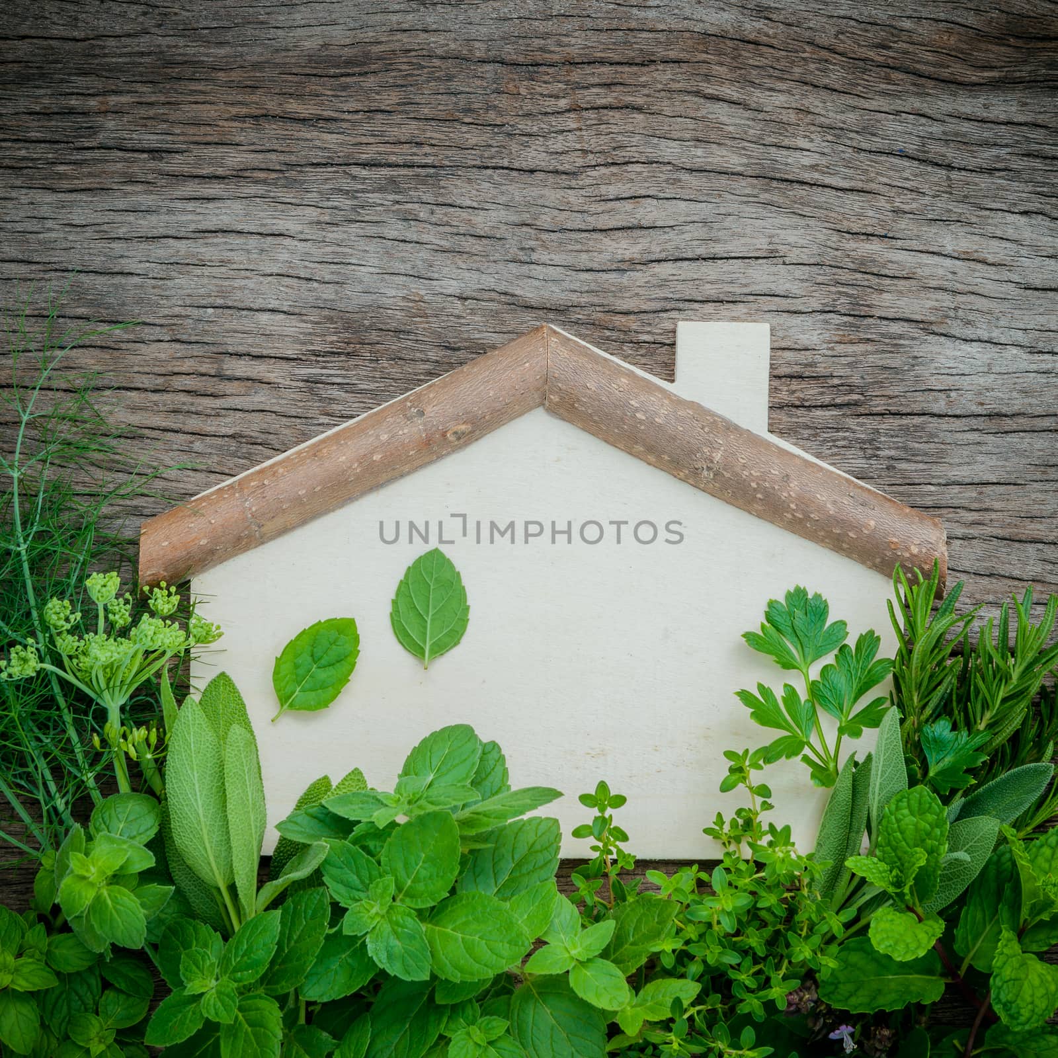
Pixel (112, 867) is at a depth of 11.4 in.
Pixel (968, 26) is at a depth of 14.5 in.
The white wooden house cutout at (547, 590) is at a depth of 13.6 in.
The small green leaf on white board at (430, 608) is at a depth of 13.4 in.
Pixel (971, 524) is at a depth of 14.5 in.
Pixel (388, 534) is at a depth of 13.6 in.
